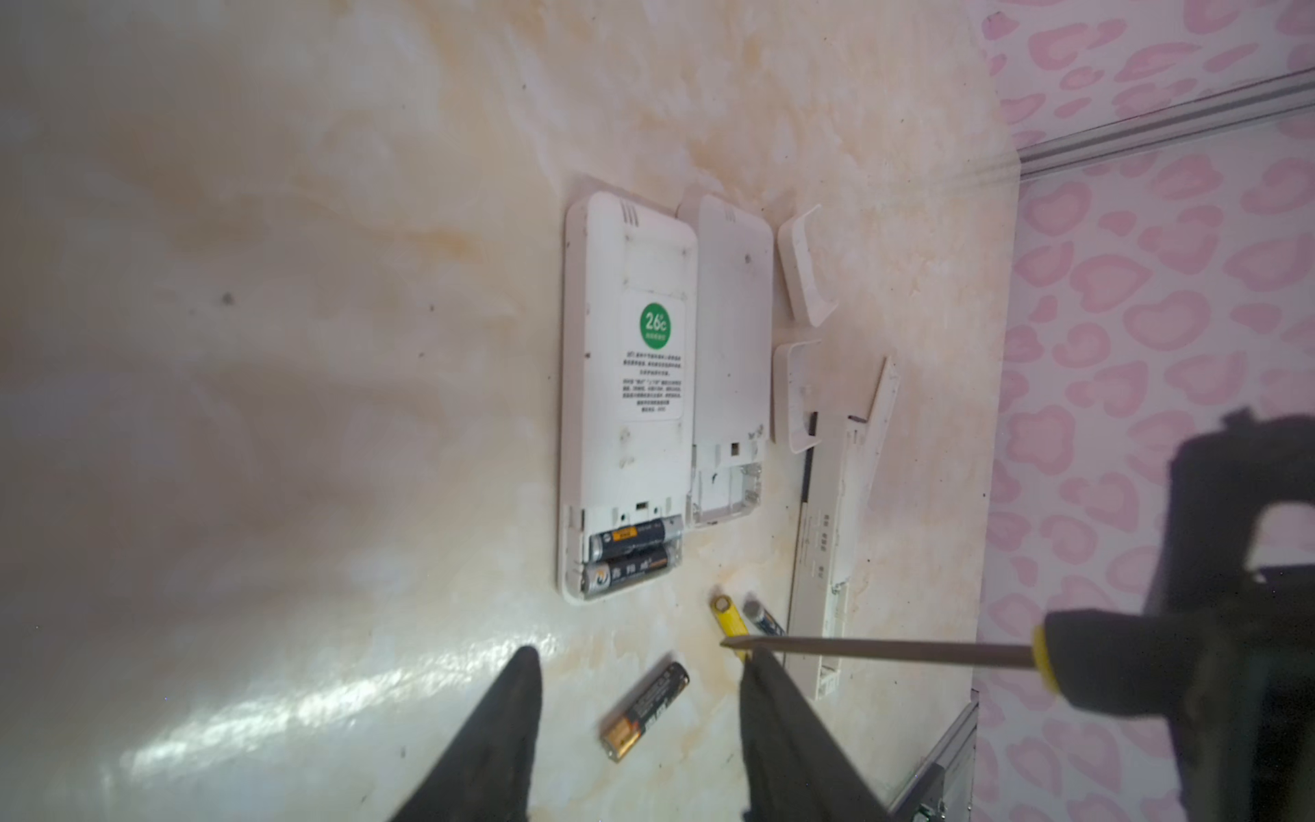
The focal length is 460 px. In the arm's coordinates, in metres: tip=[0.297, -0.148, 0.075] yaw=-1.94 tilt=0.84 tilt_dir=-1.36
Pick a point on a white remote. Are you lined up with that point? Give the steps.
White remote: at (625, 398)
Spot straight below the gripper: (488, 579)
Gap right in the image ≈ 0.040 m
Gap up in the image ≈ 0.052 m
Image right, in the arm's axes = (cos(yaw), sin(yaw)) = (cos(-1.94), sin(-1.94)) = (-0.361, -0.933)
Image up, in the arm's axes = (-sin(yaw), cos(yaw)) = (0.933, -0.361)
Move = gap right * image right + gap up * image up = 0.040 * (-0.361, -0.933) + 0.052 * (0.933, -0.361) = (0.034, -0.056) m
New position = tip + move = (0.297, -0.148) + (0.034, -0.056) = (0.331, -0.204) m
Length of the move = sqrt(0.034^2 + (-0.056)^2) = 0.066 m
Lined up (within 0.02 m)? 0.066 >= 0.02, so no
